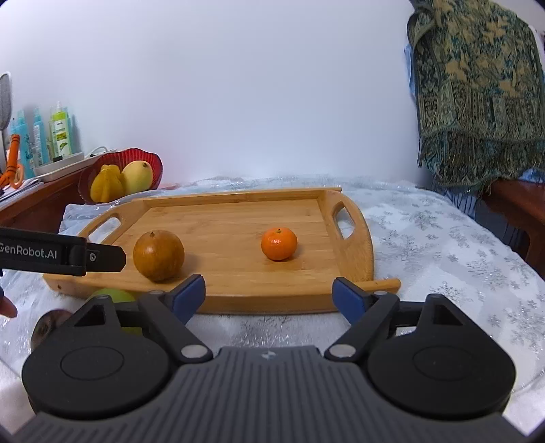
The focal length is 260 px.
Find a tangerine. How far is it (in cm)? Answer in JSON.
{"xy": [279, 242], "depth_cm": 25.3}
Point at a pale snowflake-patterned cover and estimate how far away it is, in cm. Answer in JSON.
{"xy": [426, 243], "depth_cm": 28.5}
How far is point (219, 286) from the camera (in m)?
0.231
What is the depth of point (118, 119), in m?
0.675
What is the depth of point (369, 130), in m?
0.651
